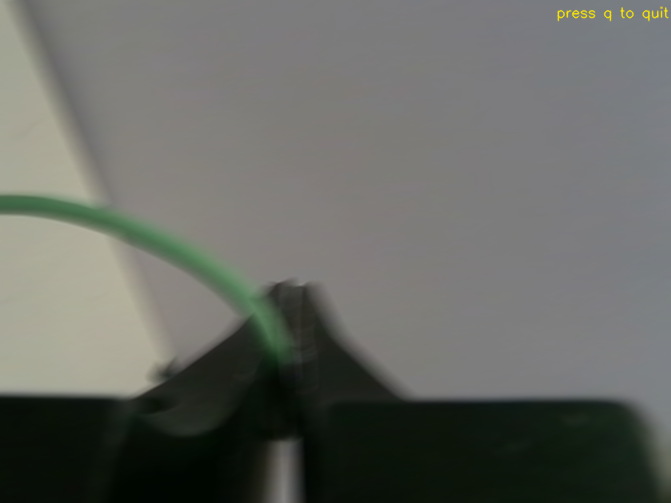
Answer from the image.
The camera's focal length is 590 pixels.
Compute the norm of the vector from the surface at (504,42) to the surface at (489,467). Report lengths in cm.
52.7 cm

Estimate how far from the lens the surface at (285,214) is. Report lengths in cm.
62.8 cm

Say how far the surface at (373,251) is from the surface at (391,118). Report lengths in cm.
14.8 cm

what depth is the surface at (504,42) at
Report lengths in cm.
50.3 cm

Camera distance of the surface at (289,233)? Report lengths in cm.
64.0 cm

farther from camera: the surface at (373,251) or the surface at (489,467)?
The surface at (373,251)

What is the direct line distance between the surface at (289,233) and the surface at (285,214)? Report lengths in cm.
2.4 cm

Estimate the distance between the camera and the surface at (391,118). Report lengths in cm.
55.4 cm

